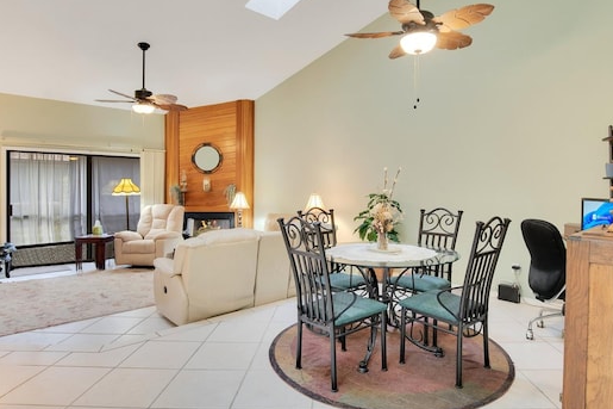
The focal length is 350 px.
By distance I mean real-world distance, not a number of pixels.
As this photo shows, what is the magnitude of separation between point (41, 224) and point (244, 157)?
3791mm

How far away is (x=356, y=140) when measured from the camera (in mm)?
5340

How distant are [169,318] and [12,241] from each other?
4.56 m

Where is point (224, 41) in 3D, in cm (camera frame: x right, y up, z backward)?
(-118, 236, -506)

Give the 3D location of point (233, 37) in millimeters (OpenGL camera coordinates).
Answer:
(-1027, 2379, -4990)

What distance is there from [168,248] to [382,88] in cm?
438

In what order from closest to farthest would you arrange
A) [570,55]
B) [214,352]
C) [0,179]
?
1. [214,352]
2. [570,55]
3. [0,179]

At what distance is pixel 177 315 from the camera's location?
136 inches

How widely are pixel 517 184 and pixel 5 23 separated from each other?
619 cm

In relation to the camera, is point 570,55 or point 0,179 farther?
point 0,179

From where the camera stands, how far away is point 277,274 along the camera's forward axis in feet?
13.0

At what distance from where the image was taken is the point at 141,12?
13.7 ft

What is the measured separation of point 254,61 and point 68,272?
15.0 feet

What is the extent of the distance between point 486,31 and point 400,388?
3873mm

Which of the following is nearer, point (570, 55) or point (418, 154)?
point (570, 55)

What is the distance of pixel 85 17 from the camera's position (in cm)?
419

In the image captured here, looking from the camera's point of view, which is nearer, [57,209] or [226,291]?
[226,291]

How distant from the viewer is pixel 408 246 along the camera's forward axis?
3163 millimetres

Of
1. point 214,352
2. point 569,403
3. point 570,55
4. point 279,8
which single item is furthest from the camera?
point 279,8

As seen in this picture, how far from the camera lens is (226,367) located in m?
2.54

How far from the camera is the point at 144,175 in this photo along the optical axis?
7.45 metres

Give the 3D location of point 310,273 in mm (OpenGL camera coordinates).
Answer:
(28, -449, -2343)

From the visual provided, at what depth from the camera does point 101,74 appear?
18.6 feet
